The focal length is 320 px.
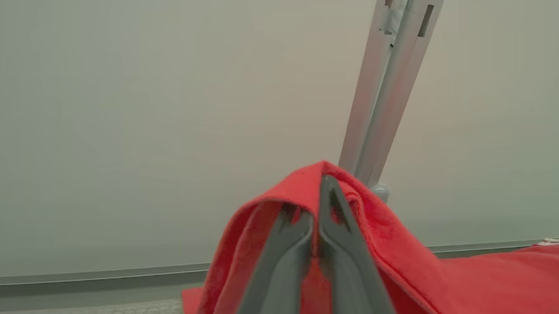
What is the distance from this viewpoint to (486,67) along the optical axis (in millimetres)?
391

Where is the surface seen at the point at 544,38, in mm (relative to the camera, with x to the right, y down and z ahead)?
(342, -155, 374)

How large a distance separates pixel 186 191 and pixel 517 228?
63.9cm

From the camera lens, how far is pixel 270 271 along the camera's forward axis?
0.228 feet

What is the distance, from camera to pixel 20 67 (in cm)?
33.8

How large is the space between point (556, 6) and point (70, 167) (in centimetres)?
63.6

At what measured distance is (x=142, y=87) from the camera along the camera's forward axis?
362mm

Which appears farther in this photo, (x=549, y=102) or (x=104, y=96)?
(x=549, y=102)

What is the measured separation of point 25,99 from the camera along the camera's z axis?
35.6cm

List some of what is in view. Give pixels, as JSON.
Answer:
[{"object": "garment", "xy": [536, 307]}]

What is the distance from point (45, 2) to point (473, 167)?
58.8 cm

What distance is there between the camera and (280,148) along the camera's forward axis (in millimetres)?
427

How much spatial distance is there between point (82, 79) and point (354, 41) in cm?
30.2

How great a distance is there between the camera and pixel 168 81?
0.361m

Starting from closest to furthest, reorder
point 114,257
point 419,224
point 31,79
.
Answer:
1. point 31,79
2. point 114,257
3. point 419,224

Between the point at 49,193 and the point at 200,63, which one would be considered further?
the point at 49,193

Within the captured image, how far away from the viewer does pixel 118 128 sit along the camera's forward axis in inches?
15.22

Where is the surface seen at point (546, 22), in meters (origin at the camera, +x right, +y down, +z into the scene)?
(0.335, -0.171, 0.363)
